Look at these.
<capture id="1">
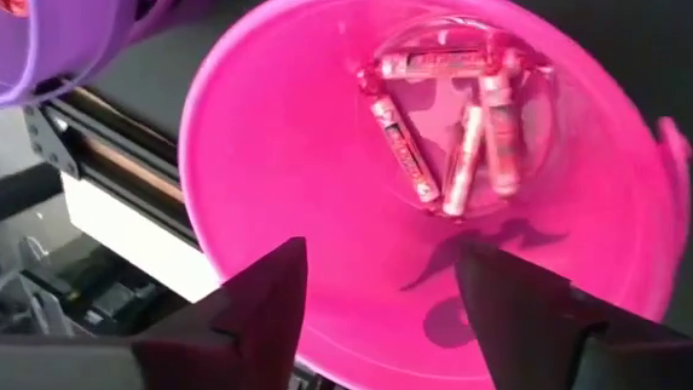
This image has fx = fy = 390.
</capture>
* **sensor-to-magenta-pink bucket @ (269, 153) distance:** 0.165 m
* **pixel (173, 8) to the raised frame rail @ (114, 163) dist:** 0.182 m
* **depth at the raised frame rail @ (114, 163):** 0.337 m
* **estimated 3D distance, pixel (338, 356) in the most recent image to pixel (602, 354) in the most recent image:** 0.122 m
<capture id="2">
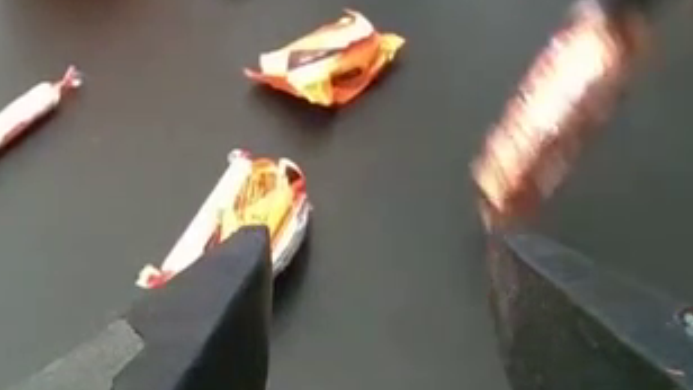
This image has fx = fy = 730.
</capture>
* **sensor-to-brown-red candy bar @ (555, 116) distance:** 0.268 m
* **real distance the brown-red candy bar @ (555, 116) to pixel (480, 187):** 0.059 m
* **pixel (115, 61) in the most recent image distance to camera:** 0.386 m
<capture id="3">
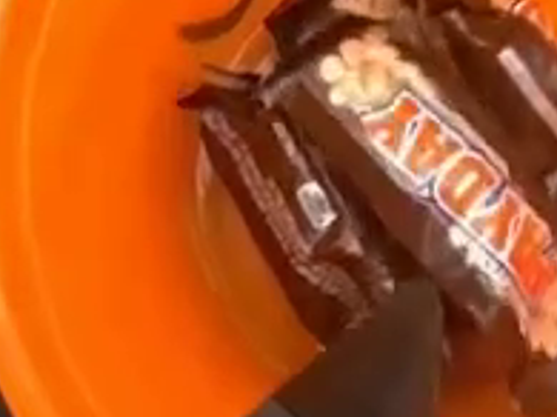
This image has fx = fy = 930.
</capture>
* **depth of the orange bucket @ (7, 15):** 0.117 m
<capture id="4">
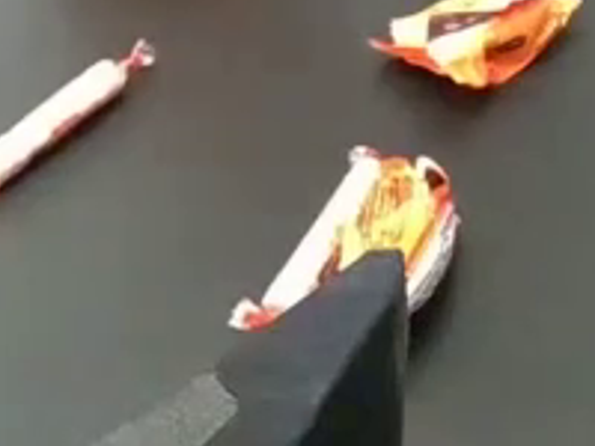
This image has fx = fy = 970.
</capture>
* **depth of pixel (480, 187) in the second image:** 0.317 m
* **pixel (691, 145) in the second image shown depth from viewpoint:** 0.339 m
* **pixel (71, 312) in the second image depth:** 0.273 m
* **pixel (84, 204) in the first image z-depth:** 0.396 m
